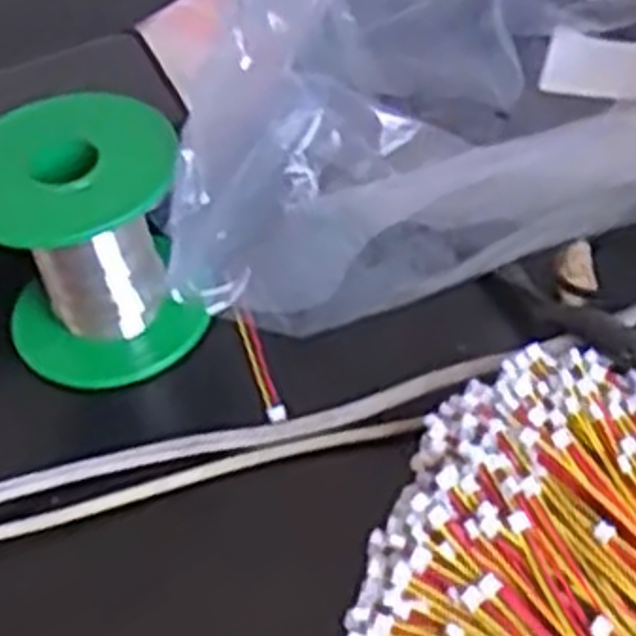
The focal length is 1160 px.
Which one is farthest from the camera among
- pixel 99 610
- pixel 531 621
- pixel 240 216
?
pixel 240 216

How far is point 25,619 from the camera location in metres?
0.357

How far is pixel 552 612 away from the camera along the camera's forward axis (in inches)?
11.96

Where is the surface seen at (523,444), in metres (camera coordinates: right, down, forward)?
(0.059, 0.036, 0.332)

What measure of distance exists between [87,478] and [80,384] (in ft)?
0.132

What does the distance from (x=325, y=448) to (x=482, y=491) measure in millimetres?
68

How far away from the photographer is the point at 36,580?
0.361 meters

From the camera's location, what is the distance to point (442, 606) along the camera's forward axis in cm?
30.7

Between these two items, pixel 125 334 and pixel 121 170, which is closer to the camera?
pixel 121 170

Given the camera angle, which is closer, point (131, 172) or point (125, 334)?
point (131, 172)

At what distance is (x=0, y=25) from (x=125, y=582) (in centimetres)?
37.3

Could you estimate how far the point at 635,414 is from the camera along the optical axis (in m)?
0.347

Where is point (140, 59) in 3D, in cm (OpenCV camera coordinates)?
(-7.2, -10.6, 47.7)

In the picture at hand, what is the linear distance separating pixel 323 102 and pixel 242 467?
0.133m

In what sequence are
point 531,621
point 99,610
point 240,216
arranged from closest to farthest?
point 531,621 < point 99,610 < point 240,216

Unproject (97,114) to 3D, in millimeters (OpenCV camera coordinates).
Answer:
(-70, -66, 377)

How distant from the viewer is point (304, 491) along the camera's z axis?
1.205ft

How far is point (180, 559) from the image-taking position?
14.25 inches

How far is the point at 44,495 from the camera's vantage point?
0.368 meters

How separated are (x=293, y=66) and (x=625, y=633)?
213mm

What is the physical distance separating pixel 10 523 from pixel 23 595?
2.1 centimetres

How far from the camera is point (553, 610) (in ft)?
0.996

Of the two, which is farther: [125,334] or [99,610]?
[125,334]
